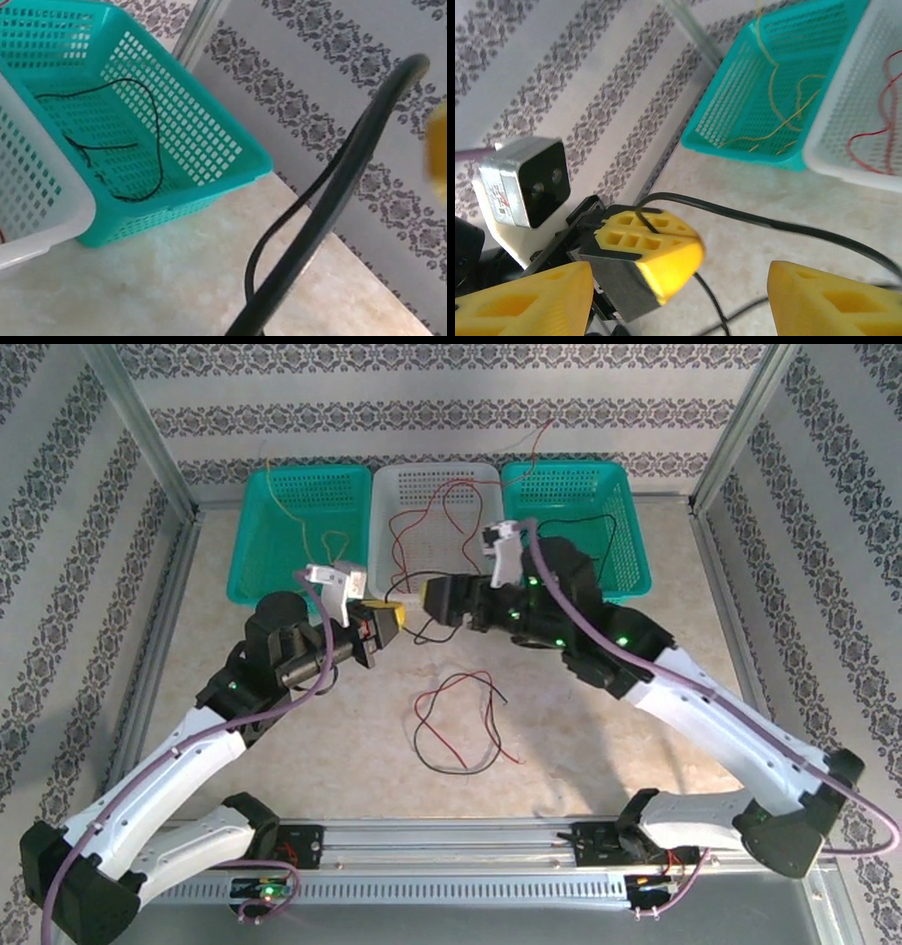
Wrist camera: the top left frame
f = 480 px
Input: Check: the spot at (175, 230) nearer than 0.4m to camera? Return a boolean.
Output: false
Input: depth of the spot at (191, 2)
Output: Roughly 86.6cm.
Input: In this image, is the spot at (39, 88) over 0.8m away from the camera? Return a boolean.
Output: false
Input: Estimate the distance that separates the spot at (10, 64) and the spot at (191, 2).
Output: Somewhere around 37.2cm.
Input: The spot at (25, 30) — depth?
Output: I'd estimate 60.5cm.
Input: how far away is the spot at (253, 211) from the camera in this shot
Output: Estimated at 68.2cm.
